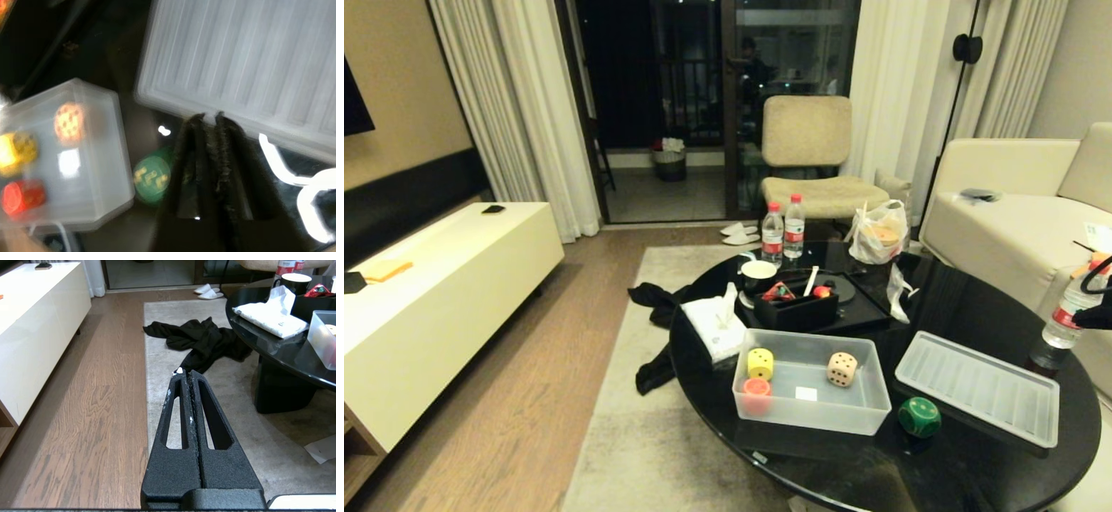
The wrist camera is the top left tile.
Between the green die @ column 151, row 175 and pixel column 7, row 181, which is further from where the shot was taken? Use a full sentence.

Between pixel column 7, row 181 and the green die @ column 151, row 175, the more distant from the lens is pixel column 7, row 181.

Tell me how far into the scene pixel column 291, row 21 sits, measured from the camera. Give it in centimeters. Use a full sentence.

From the lens, pixel column 291, row 21 is about 32.4 centimeters away.

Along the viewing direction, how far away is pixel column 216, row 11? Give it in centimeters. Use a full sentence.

Pixel column 216, row 11 has a depth from the camera of 36.6 centimeters.

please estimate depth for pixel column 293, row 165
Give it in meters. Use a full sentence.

Pixel column 293, row 165 appears at a camera distance of 0.328 meters.

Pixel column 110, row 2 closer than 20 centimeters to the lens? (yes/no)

No

